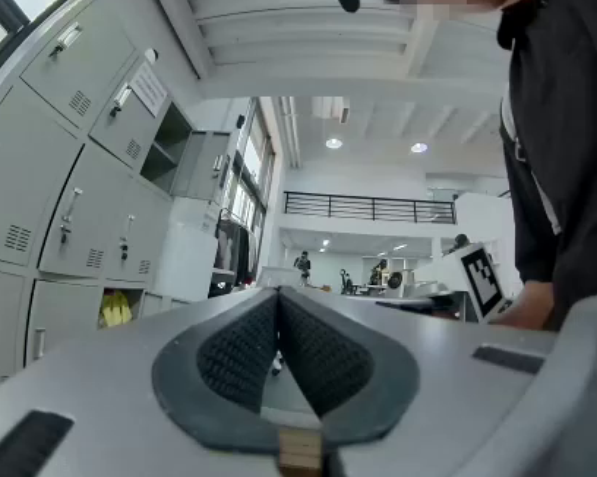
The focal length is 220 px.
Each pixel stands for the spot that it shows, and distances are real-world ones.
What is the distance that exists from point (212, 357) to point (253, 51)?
2272mm

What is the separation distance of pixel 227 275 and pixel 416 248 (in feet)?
16.70

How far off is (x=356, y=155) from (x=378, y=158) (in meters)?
0.61

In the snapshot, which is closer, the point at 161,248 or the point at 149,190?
the point at 149,190

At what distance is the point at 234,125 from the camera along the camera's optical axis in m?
2.69

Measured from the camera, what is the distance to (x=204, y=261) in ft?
4.60

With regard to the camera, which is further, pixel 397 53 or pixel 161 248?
pixel 397 53

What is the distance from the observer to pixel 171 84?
1316mm

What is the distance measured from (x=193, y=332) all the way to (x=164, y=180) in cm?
128.3

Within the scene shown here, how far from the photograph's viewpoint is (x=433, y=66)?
146.2 centimetres

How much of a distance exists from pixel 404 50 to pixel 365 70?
17.03 inches

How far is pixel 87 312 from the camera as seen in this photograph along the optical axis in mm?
606

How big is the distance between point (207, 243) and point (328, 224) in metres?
4.13

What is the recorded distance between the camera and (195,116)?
1767 millimetres

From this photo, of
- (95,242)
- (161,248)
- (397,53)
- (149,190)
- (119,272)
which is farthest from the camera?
(397,53)

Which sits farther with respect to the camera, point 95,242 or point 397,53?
point 397,53

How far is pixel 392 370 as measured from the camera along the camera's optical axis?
0.194ft

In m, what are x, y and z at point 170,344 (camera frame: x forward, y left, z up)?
(0.065, 0.040, -0.037)

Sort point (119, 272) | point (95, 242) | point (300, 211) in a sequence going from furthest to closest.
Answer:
1. point (300, 211)
2. point (119, 272)
3. point (95, 242)

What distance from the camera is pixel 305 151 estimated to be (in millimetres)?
5330

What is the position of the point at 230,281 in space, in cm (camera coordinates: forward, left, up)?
(233.8, 71.8, -48.0)

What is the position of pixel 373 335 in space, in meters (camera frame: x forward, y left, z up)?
(0.075, -0.026, -0.034)

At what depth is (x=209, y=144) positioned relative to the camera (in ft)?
3.59
